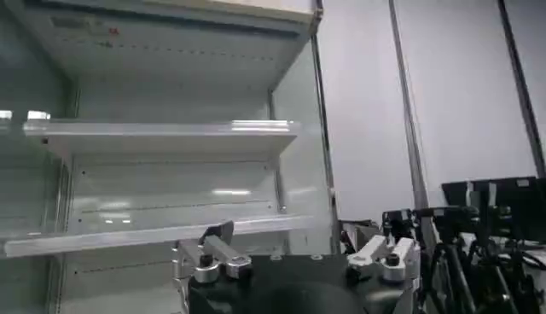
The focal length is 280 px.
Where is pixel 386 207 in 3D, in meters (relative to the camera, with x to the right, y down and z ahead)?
(0.716, 0.301, 1.792)

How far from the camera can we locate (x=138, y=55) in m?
1.131

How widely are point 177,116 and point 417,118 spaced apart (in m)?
1.650

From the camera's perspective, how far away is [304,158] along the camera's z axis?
1.088m

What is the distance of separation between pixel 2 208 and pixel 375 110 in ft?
6.215

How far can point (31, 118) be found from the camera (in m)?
0.899

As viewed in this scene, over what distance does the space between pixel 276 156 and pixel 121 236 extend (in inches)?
30.25

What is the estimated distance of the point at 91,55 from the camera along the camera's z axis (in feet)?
3.619

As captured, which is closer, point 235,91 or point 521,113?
point 235,91

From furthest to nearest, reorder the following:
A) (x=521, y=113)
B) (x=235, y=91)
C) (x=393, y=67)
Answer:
(x=521, y=113), (x=393, y=67), (x=235, y=91)

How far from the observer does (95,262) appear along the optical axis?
3.576 ft

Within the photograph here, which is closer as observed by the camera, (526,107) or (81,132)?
(81,132)

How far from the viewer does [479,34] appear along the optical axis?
2.420 metres

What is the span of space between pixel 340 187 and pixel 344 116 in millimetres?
462

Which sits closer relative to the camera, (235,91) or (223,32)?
(223,32)

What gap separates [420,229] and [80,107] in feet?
5.821

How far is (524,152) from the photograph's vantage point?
2.294 meters

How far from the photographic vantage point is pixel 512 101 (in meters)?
2.384

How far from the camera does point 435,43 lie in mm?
2223

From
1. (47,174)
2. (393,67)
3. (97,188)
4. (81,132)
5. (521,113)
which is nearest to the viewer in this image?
(81,132)

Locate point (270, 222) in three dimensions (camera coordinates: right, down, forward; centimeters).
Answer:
(-1.0, 20.6, 94.3)

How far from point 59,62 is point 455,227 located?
1.877 meters

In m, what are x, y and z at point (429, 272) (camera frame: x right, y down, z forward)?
(0.788, 0.567, 1.414)
